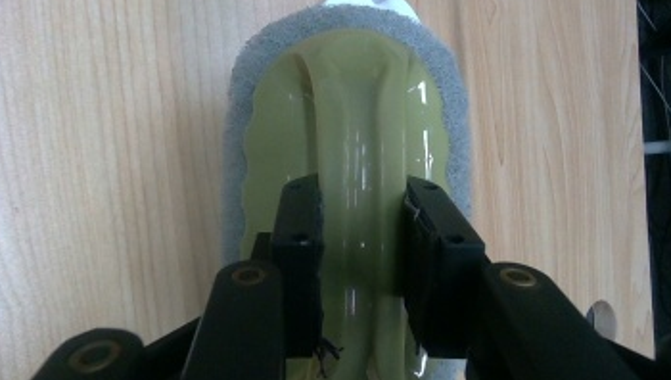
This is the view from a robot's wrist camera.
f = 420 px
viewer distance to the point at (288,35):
4.6 in
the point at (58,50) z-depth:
5.9 in
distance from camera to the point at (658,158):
59.7 in
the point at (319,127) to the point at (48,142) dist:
4.6 in
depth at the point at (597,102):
13.5 in
